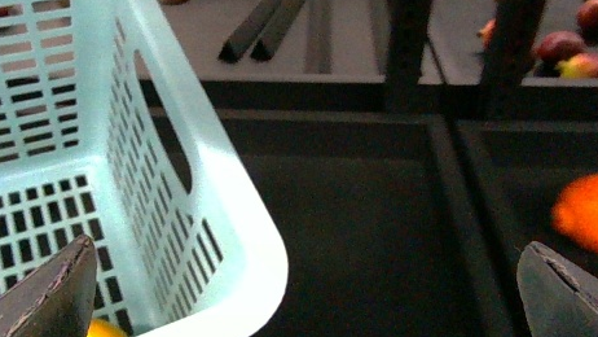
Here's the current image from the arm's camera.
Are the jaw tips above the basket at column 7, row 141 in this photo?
no

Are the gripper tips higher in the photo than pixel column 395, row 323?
yes

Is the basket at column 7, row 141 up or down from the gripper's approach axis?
down

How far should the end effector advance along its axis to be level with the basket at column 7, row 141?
roughly 11.8 inches

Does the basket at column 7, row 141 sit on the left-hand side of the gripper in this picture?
yes

